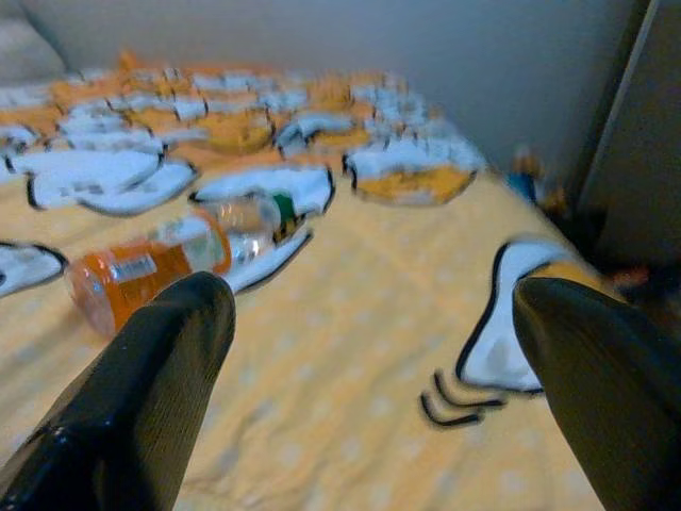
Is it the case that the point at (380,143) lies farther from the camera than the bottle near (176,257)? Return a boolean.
True
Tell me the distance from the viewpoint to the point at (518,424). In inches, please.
8.3 in
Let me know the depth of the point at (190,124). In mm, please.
691 mm
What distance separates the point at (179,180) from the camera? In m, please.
0.448 m
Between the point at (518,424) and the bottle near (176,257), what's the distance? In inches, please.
8.8 in
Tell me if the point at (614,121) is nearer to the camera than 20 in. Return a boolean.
False
